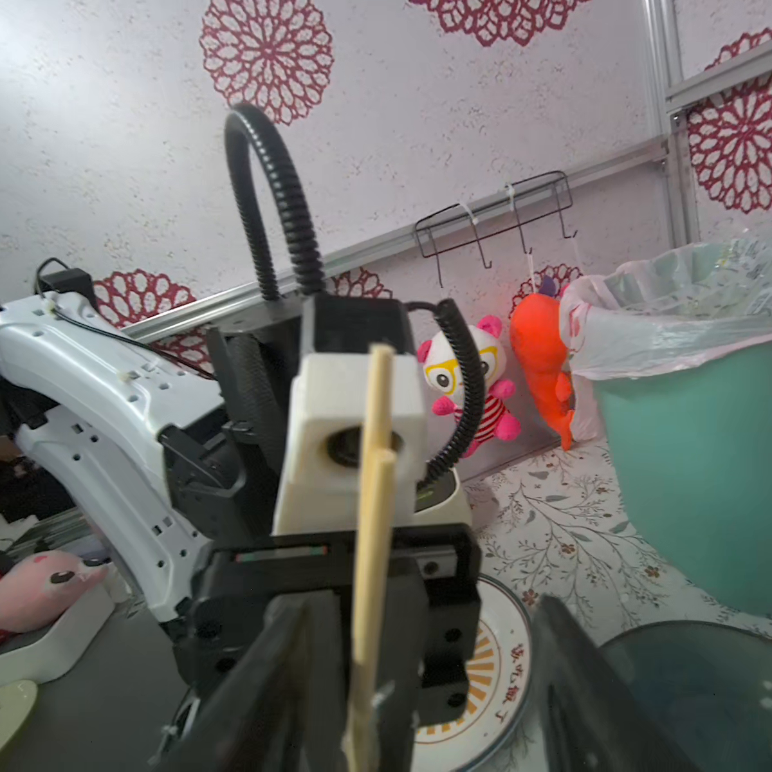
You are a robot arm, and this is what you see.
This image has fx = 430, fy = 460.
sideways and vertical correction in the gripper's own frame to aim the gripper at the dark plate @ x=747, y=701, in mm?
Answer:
231 mm right, then 244 mm down
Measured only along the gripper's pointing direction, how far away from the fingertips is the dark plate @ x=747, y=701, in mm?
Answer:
120 mm
